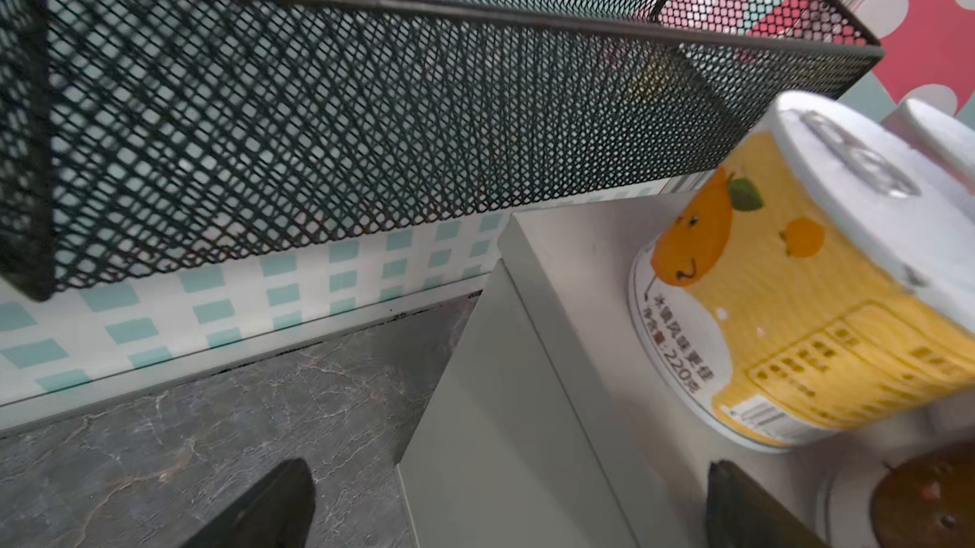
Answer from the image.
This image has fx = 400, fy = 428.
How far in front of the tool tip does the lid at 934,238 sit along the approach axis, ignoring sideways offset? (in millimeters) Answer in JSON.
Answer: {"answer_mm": 18}
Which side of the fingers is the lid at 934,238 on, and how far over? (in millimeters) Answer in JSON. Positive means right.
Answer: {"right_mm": 96}
